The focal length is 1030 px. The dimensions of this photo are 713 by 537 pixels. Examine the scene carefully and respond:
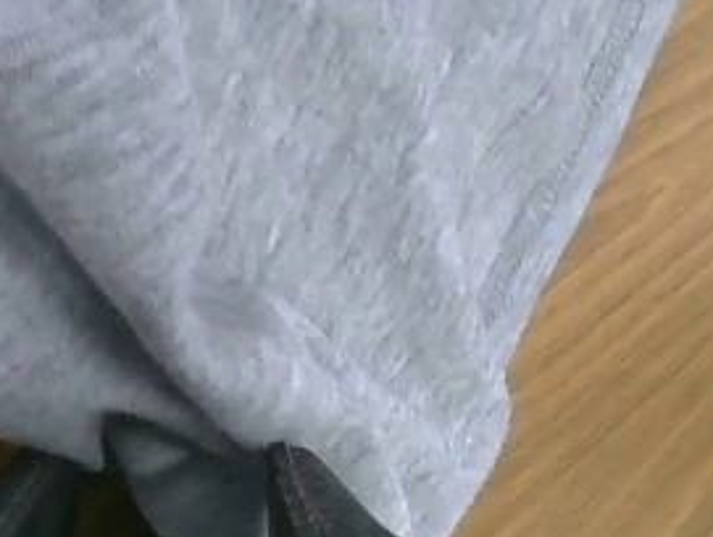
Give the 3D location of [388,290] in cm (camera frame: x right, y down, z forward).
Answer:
(0.5, 0.4, 16.9)

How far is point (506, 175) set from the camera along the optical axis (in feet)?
0.668

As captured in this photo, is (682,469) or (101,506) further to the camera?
(682,469)

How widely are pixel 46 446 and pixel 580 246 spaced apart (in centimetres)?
13.3

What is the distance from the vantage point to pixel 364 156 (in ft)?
0.547

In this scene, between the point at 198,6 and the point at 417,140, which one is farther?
the point at 417,140

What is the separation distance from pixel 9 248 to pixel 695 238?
7.24 inches

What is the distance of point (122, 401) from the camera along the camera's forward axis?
133 millimetres

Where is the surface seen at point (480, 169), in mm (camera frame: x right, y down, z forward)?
(22, -18, 197)

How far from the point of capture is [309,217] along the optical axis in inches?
6.36

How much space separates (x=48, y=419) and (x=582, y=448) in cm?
14.4

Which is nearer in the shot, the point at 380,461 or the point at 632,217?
the point at 380,461

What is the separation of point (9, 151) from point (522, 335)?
0.429ft

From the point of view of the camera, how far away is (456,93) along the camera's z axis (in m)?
0.190

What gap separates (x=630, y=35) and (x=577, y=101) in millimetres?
20

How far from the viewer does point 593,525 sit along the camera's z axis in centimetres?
24.7

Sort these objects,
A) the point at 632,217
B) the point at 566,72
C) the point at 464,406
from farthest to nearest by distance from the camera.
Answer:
the point at 632,217 > the point at 566,72 > the point at 464,406

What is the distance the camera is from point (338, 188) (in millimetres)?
164

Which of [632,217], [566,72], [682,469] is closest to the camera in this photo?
[566,72]

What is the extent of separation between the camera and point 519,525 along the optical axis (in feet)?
0.746

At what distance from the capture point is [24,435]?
0.424ft

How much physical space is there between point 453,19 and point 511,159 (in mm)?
30

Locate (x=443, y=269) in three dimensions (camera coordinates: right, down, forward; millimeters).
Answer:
(14, 0, 175)
